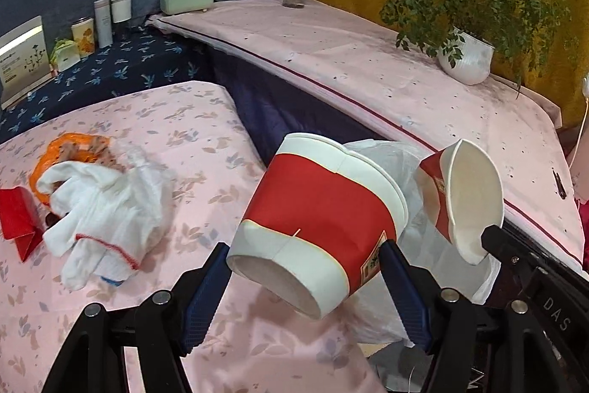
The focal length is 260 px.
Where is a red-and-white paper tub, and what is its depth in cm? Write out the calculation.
Position in the image: (322, 210)
Edge pixels: (257, 188), (377, 261)
Size in the image = √((377 − 257)² + (261 − 188)²) = 140 px
True size ≈ 6.7 cm
Distance = focal length × true size / size in the image = 260 × 6.7 / 140 = 12.4 cm
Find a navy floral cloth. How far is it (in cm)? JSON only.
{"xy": [148, 61], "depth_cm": 59.1}
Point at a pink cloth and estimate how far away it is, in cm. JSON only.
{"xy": [273, 377], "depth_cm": 15.4}
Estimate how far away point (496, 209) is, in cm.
15.1
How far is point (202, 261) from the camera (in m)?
0.215
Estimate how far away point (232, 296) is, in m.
0.197
